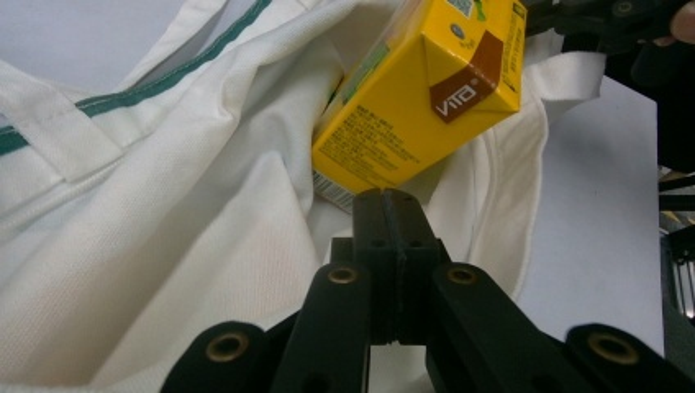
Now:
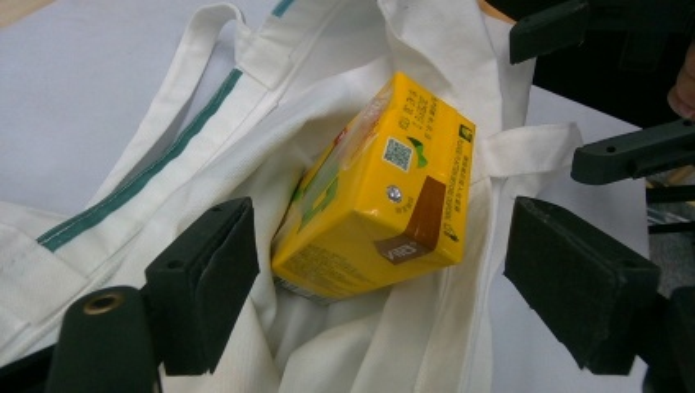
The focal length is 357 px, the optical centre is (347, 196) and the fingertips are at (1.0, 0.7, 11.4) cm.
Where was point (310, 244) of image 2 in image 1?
[359, 106]
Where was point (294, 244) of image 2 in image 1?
[340, 115]
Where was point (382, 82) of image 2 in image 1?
out of view
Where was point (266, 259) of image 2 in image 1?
[306, 146]
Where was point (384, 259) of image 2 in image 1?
[436, 117]
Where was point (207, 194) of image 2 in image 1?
[257, 56]
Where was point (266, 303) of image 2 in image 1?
[304, 189]
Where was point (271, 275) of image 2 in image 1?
[310, 164]
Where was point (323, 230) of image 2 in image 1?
[381, 75]
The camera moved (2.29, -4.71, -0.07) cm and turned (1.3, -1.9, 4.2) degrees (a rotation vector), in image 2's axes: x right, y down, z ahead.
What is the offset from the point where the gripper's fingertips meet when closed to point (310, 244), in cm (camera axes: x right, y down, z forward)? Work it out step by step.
In image 1: (359, 106)
Lens distortion: small
Without the rotation = (359, 106) rotated by (-1.3, 1.9, -4.2) degrees = (364, 113)
Shift in y = 113 - 244 = -131 px
Pixels from centre = 113 - 196 = -83 px
Depth = (focal length * move down - pixels from centre * move ahead) / shift = (357 * (-4.71) - (-83) * (-0.07)) / (-131) = (-1681.47 - 5.81) / (-131) = -1687.28 / (-131) = 12.9 cm
Right of the camera = (x - centre x) * depth / focal length = (310 - 347) * 12.9 / 357 = -1.3 cm
Down from the camera = (y - centre y) * depth / focal length = (244 - 196) * 12.9 / 357 = 1.7 cm
From the fingertips = (right, down, depth) - fingertips = (-1.3, 1.7, 12.9) - (1.0, 0.7, 11.4) = (-2.3, 1.0, 1.5) cm
Would the fingertips close on that exact spot? maybe
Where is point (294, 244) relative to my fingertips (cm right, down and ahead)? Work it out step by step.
In image 1: (340, 115)
Lens distortion: small
Without the rotation = (340, 115) rotated by (-1.3, 1.9, -4.2) degrees = (346, 124)
Shift in y = 124 - 244 = -120 px
Pixels from centre = 124 - 196 = -72 px
Depth = (focal length * move down - pixels from centre * move ahead) / shift = (357 * (-4.71) - (-72) * (-0.07)) / (-120) = (-1681.47 - 5.04) / (-120) = -1686.51 / (-120) = 14.1 cm
Right of the camera = (x - centre x) * depth / focal length = (294 - 347) * 14.1 / 357 = -2.1 cm
Down from the camera = (y - centre y) * depth / focal length = (244 - 196) * 14.1 / 357 = 1.9 cm
From the fingertips = (right, down, depth) - fingertips = (-2.1, 1.9, 14.1) - (1.0, 0.7, 11.4) = (-3.1, 1.2, 2.7) cm
Would the fingertips close on that exact spot? no
